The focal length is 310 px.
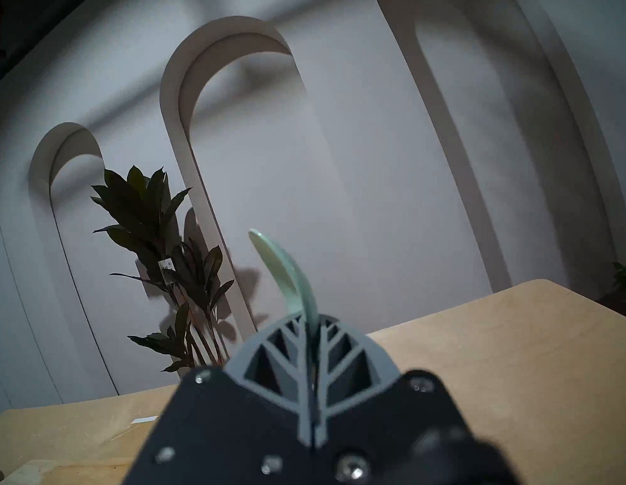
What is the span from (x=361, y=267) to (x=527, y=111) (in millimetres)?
1218

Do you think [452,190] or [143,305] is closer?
[452,190]

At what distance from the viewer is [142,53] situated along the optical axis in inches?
64.05

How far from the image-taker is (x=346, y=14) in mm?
1404

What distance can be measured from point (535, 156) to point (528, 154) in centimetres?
4.1

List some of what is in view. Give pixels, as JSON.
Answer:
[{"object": "mint-green knife", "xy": [284, 264]}]

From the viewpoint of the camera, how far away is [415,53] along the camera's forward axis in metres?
1.537

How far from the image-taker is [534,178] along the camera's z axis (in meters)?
1.478

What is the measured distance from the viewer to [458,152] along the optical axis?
1.544 metres

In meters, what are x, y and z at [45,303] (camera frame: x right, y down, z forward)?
(-1.909, 0.447, 1.934)

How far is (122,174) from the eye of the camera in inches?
67.42

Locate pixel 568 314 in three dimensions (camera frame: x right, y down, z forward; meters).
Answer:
(0.234, 0.067, 0.252)

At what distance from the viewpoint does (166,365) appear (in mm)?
1980

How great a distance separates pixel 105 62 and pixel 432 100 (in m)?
1.982

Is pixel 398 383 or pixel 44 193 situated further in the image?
pixel 44 193

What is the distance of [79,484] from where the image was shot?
217 mm

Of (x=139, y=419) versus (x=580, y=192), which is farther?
(x=580, y=192)

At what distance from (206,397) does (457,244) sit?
1525 millimetres
